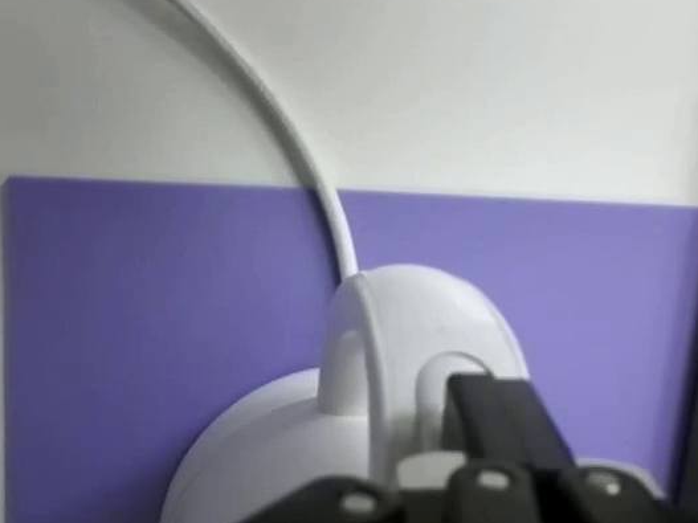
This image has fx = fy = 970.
What's the camera depth reading for the spot at pixel [36, 485], in m?
0.339 m
The spot at pixel [676, 205] is how far from the camera, in m?
0.357 m
Where along the depth axis is the spot at pixel [624, 36], counting from the camera, in m?
0.348 m
depth of the spot at pixel [131, 86]
Use m.
0.328 m
What distance separates the spot at pixel [693, 391] from the camera, in m?
0.367 m
